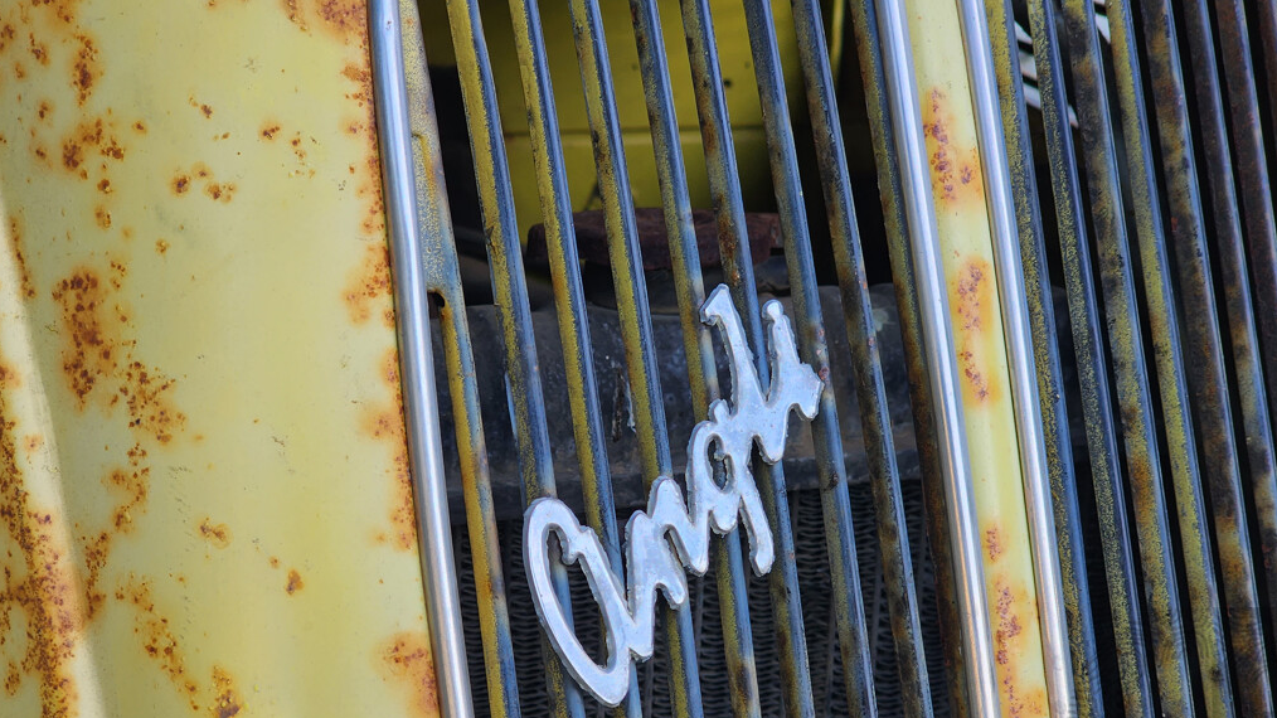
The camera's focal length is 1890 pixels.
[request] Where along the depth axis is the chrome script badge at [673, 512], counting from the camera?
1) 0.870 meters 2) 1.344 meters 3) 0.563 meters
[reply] 3)
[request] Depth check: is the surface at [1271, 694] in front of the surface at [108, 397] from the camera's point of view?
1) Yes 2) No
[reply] 2)
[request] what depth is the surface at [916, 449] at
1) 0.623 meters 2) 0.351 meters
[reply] 1)
